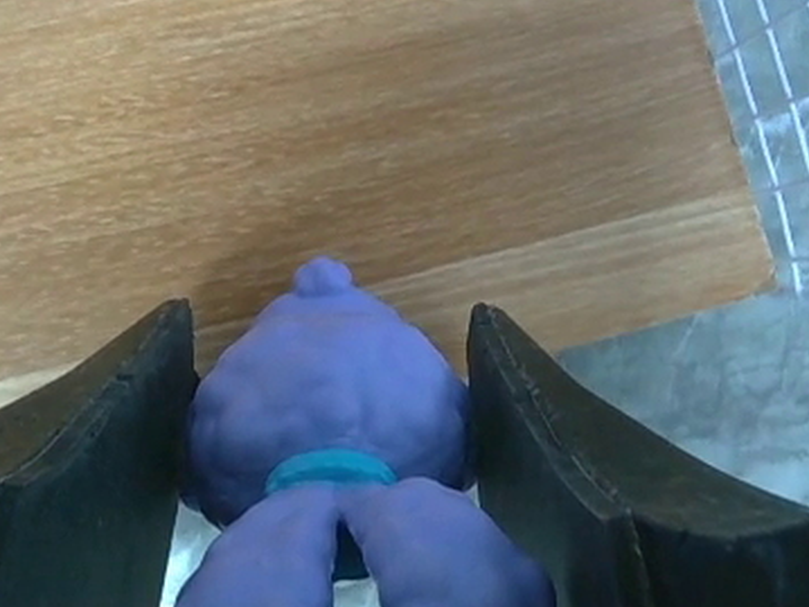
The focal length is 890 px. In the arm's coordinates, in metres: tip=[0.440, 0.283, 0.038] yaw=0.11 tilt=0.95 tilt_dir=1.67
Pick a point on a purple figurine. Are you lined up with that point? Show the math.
Purple figurine: pixel (332, 414)
Going straight down, the gripper lands at: (330, 306)
Error right in the picture ≈ 0.001 m
Error up in the picture ≈ -0.011 m
Picture right, in the arm's axes = (cos(yaw), sin(yaw)) = (cos(0.11), sin(0.11)) = (0.994, 0.110)
Picture up, in the arm's axes = (-sin(yaw), cos(yaw)) = (-0.110, 0.994)
Move = error right × picture right + error up × picture up = 0.001 × (0.994, 0.110) + (-0.011) × (-0.110, 0.994) = (0.002, -0.011) m
New position = tip + move = (0.440, 0.283) + (0.002, -0.011) = (0.442, 0.272) m
Distance to move = √(0.002² + (-0.011)²) = 0.011 m
Lined up (within 0.02 m)? 0.011 < 0.02, so yes
